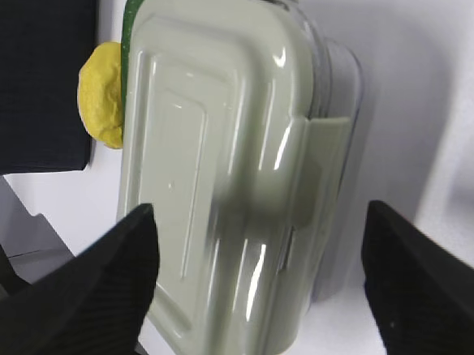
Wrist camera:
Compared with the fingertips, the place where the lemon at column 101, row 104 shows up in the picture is higher.
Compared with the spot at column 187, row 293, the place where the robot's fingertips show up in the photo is higher.
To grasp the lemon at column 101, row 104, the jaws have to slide left.
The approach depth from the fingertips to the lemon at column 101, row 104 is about 0.13 m.
